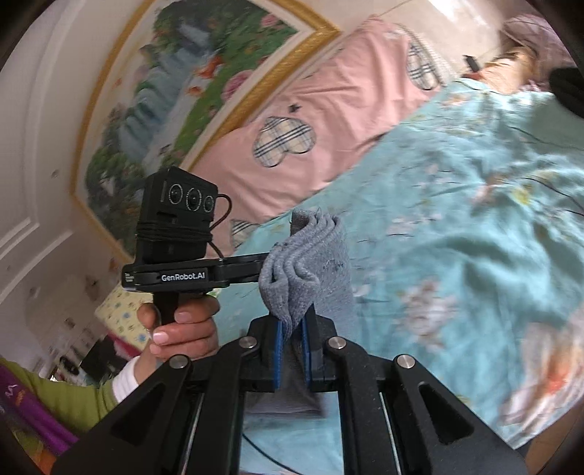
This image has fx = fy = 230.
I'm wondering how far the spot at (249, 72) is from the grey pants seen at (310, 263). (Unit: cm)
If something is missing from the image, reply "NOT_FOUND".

98.7 centimeters

